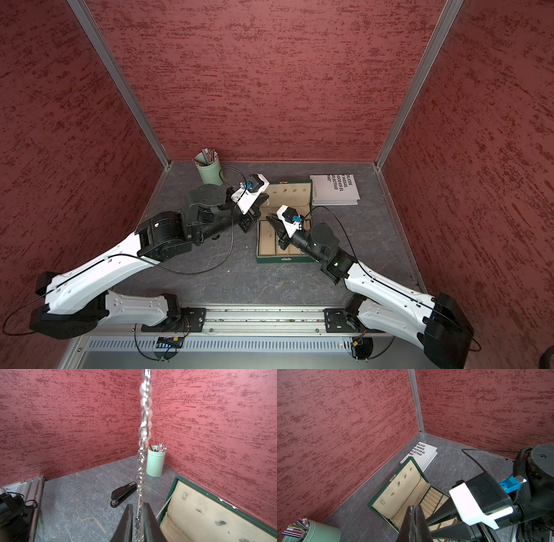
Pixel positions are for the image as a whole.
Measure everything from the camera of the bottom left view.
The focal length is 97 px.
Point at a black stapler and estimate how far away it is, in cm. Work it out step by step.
Pixel: (123, 494)
Endpoints: (110, 503), (134, 481)
Size in pixels = √((134 − 110)² + (503 − 481)²) = 33 px
Real size ≈ 14.7 cm
Distance from the camera = focal length × real size ÷ size in pixels = 97 × 14.7 ÷ 33 = 43.2 cm
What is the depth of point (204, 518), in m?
0.235
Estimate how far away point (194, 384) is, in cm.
49.9
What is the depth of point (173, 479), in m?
0.587
